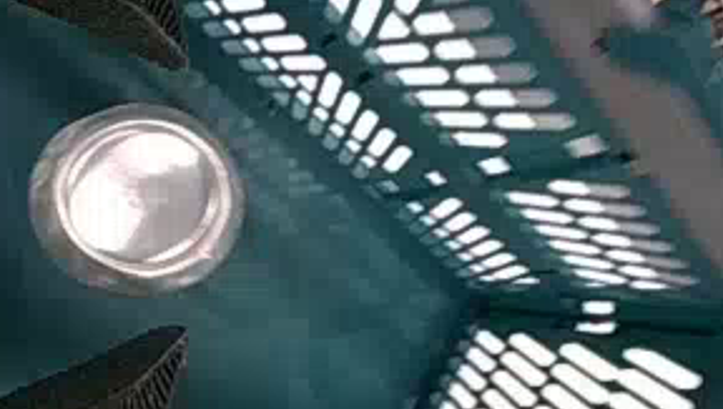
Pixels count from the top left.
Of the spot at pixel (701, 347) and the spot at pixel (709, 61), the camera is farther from the spot at pixel (701, 347).
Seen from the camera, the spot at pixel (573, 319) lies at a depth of 33.1cm.
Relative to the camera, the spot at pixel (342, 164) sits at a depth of 36.2cm.
